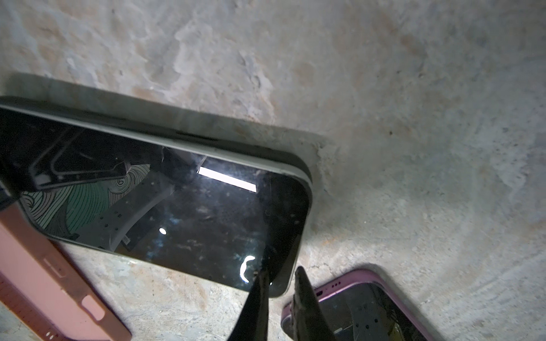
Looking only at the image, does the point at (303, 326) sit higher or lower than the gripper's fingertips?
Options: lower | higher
lower
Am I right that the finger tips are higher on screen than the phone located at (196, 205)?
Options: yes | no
no
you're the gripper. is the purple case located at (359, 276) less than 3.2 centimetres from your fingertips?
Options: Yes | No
No
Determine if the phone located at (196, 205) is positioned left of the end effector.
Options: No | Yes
Yes
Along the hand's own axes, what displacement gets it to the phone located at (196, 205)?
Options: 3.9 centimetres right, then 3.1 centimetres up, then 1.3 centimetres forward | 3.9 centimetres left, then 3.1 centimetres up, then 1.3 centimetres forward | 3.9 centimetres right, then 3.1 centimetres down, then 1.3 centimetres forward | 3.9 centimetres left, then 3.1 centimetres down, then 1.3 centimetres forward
3.9 centimetres left, then 3.1 centimetres up, then 1.3 centimetres forward
